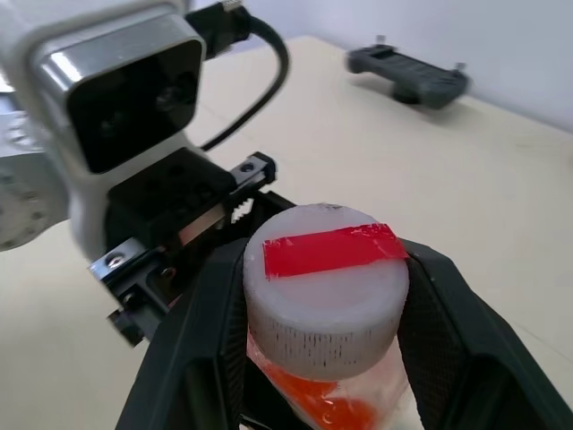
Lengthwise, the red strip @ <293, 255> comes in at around 3.1 cm.
